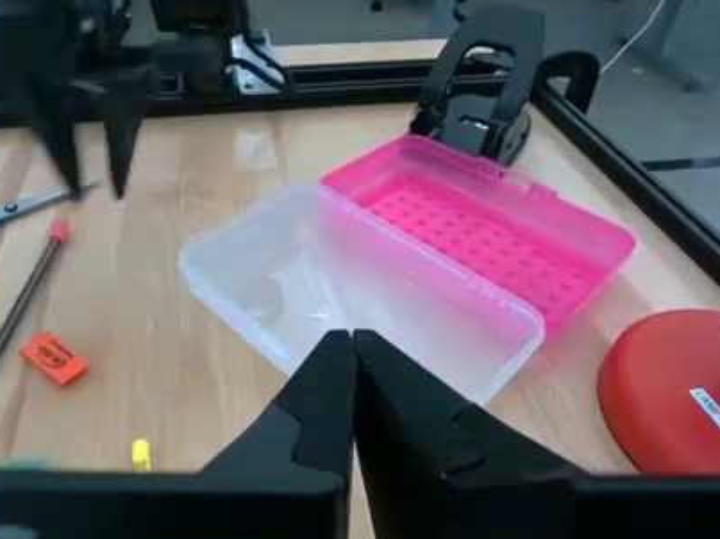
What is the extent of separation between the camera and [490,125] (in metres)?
0.54

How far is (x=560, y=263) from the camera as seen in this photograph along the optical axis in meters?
0.45

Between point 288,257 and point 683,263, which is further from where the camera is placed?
point 683,263

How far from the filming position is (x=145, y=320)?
0.38 meters

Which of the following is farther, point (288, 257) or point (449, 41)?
point (449, 41)

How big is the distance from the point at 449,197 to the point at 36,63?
13.25 inches

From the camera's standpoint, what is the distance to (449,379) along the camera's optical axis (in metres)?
0.36

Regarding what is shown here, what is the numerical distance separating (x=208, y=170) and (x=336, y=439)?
1.598 feet

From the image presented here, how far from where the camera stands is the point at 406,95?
2.115 feet

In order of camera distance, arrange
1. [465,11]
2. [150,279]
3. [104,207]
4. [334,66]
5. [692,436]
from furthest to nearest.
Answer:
[465,11] > [334,66] > [104,207] > [150,279] > [692,436]

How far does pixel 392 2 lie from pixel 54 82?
3500 millimetres

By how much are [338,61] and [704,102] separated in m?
2.54

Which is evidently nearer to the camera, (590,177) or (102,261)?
(102,261)

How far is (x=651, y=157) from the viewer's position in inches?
90.15

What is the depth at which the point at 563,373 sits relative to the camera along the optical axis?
14.89 inches

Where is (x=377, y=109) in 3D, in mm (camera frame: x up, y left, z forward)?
(174, -17, 631)

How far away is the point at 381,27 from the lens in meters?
3.10

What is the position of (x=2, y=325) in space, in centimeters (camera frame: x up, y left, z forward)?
(-3.8, 24.0, 36.1)

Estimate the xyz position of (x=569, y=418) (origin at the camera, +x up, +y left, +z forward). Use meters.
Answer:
(-0.086, -0.119, 0.353)

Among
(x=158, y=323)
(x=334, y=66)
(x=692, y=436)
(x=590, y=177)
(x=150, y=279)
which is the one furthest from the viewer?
(x=334, y=66)

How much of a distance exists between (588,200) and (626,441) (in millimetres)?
251

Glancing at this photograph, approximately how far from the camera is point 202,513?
0.04m

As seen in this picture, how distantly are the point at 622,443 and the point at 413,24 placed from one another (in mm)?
3184
